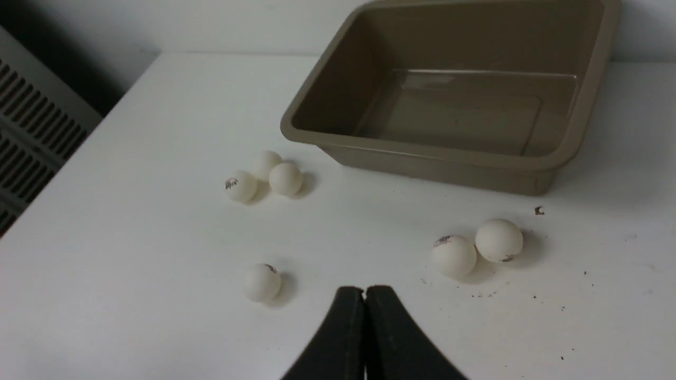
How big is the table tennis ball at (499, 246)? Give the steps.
True size ≈ 3.8 cm
Edge pixels: (499, 219), (499, 262)
Size in pixels = 262 − 219 = 43 px
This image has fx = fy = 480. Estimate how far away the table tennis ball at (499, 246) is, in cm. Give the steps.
Depth = focal length × true size ÷ size in pixels = 480 × 3.8 ÷ 43 = 42.4 cm
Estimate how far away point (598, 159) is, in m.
0.464
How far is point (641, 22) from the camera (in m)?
0.483
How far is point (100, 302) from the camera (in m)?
0.602
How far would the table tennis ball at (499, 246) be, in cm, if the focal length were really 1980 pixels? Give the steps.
Depth = focal length × true size ÷ size in pixels = 1980 × 3.8 ÷ 43 = 175.0 cm
